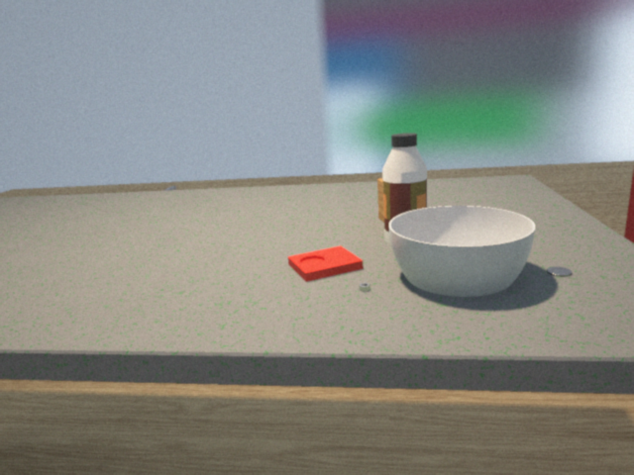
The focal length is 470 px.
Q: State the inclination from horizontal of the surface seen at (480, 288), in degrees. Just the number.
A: 63
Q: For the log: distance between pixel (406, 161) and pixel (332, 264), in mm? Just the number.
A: 152
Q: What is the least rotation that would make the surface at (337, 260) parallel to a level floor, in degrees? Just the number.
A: 1
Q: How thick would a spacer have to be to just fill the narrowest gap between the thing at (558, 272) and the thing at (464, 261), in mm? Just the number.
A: 29
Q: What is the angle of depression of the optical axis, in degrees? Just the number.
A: 18
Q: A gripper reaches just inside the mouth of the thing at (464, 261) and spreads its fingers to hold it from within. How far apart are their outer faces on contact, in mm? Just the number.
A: 133
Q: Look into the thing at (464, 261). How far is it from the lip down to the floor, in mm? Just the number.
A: 52
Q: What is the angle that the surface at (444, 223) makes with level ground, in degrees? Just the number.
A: 80
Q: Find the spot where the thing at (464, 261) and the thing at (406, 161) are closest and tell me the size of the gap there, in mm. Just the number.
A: 32
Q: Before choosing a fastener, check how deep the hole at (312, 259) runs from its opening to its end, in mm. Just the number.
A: 4
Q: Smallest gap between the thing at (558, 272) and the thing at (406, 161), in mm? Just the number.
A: 148
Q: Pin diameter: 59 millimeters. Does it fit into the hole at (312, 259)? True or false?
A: False.
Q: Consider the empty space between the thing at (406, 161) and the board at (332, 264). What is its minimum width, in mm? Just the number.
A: 66
